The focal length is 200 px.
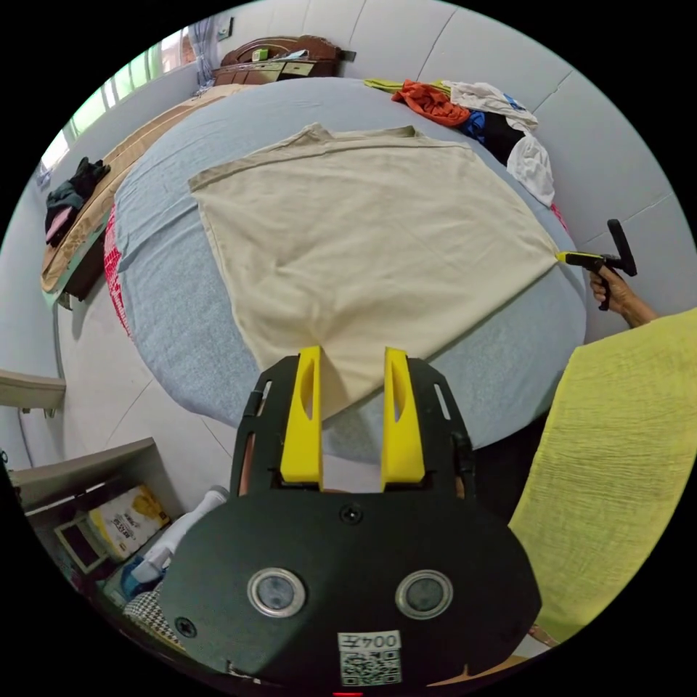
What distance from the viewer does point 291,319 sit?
0.17 meters

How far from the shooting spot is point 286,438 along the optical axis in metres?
0.07

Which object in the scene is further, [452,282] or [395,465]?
[452,282]

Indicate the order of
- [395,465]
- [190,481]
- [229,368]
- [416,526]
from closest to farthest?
[416,526], [395,465], [229,368], [190,481]

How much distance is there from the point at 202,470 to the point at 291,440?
4.178 feet

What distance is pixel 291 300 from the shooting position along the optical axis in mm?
171

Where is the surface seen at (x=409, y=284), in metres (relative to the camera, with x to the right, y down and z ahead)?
(0.061, -0.074, 0.202)

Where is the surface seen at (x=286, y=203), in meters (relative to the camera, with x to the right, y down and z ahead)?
(-0.074, -0.172, 0.188)

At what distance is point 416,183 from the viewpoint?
22.8 cm

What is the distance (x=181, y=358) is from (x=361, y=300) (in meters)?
0.19

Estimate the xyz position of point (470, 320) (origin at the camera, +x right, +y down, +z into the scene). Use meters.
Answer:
(0.137, -0.040, 0.210)

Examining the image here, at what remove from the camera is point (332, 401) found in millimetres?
171

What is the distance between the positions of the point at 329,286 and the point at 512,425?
11.23 inches

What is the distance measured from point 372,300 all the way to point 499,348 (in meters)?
0.18

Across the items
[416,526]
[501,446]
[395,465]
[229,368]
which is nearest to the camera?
[416,526]

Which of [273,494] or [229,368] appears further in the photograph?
[229,368]

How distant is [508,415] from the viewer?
0.705ft

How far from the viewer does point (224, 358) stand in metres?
0.17

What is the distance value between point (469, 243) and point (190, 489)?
1560mm

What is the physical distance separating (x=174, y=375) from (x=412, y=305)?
0.25 m

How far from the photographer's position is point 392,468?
0.208ft

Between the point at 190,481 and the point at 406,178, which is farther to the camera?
the point at 190,481

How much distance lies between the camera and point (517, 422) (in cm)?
21.7
